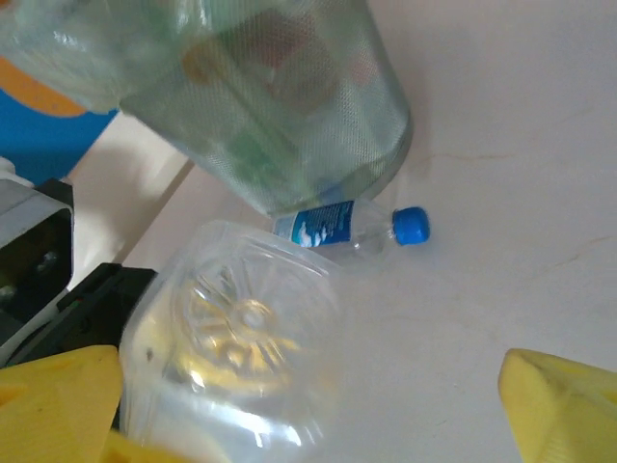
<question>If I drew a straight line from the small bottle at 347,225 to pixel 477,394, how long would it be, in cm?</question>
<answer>About 15.5 cm.</answer>
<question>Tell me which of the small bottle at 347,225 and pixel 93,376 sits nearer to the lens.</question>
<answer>Pixel 93,376.</answer>
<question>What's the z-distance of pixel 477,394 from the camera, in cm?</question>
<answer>About 25.4 cm.</answer>
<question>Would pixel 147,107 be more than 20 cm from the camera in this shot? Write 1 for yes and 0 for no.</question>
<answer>1</answer>
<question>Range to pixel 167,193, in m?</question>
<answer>About 0.670 m.</answer>
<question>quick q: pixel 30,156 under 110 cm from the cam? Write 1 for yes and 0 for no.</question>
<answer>1</answer>
